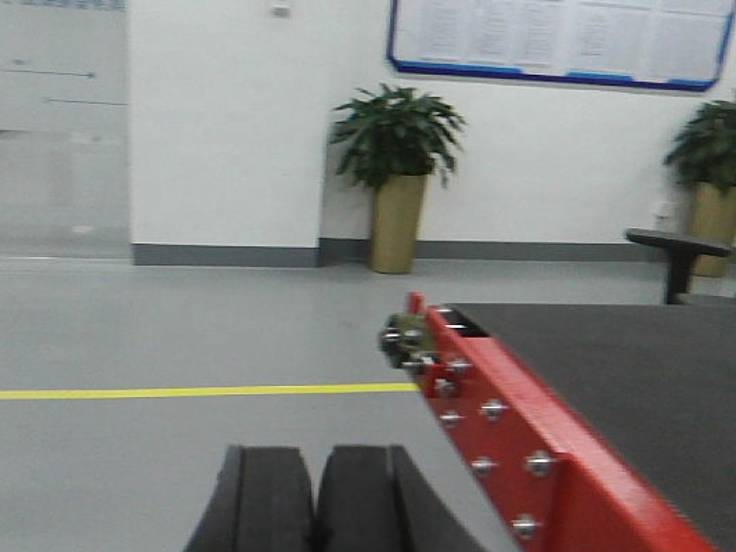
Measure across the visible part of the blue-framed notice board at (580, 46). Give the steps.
Real span ~ 181.4 cm
Endpoints: (388, 46), (727, 46)
Span in pixels = 727 - 388 = 339 px
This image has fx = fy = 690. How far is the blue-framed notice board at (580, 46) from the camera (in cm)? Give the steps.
Depth = focal length * real span / span in pixels = 690 * 181.4 / 339 = 369.2 cm
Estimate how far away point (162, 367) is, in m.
2.315
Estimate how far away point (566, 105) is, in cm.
365.3
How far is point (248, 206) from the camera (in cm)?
341.9
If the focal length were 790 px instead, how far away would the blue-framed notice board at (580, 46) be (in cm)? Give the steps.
Depth = focal length * real span / span in pixels = 790 * 181.4 / 339 = 422.7 cm
